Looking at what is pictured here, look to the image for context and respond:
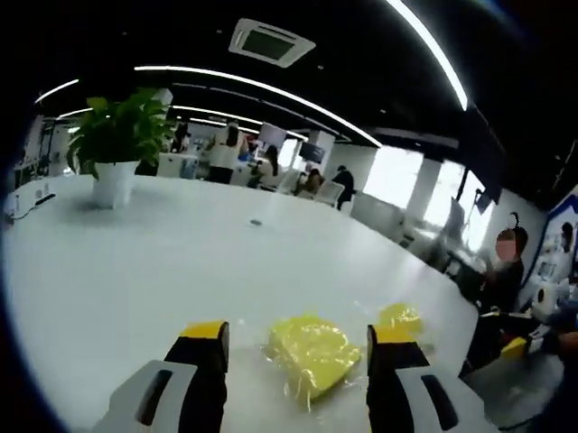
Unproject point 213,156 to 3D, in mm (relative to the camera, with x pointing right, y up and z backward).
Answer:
(-1171, 1105, -2279)

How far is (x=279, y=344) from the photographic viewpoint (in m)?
0.17

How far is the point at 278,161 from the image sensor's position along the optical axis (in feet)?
9.04

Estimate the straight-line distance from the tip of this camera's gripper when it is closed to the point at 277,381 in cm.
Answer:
10.0

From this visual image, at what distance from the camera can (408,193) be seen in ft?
14.29

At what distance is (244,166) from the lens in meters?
2.99

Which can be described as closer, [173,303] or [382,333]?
[382,333]

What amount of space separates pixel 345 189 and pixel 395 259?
3.02 m

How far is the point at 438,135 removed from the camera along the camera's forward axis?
274.8cm

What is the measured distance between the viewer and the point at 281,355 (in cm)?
16.5

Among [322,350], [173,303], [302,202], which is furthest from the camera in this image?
[302,202]

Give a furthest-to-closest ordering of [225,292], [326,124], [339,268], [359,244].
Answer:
[326,124], [359,244], [339,268], [225,292]

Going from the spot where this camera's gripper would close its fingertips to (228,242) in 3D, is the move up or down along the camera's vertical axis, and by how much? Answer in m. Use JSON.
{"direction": "up", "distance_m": 0.039}

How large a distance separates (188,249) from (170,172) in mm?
2825

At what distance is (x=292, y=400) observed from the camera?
0.434ft

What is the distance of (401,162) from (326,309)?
5549mm

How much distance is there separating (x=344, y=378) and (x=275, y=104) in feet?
18.84

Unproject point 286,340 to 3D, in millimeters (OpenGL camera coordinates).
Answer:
(-12, -100, -164)

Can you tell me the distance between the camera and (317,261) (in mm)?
441

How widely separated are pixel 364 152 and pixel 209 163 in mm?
4917

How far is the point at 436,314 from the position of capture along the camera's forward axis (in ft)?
1.11

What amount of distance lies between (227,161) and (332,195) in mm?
1736

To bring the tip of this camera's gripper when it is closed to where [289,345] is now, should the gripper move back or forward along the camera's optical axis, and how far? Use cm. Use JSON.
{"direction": "forward", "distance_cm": 3.5}

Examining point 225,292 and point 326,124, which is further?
point 326,124

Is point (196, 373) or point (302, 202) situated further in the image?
point (302, 202)

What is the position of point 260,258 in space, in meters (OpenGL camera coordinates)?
(-0.076, -0.043, -0.375)

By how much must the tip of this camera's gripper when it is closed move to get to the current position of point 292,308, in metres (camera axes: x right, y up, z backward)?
(-0.007, -0.055, -0.141)
